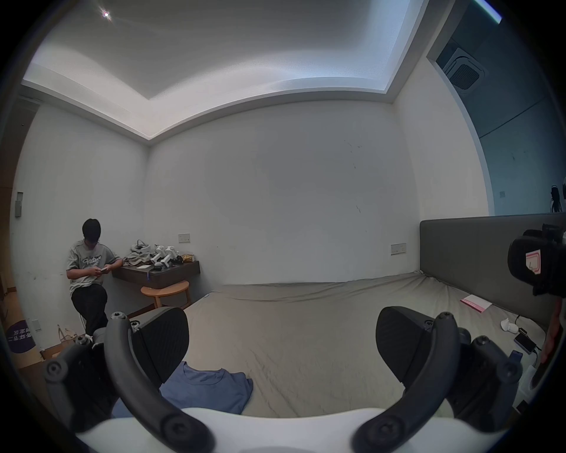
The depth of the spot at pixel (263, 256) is 1.50 m.
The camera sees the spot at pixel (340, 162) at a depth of 1.40 m.
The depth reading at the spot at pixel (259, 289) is 1.38 m.
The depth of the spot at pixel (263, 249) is 1.51 m.
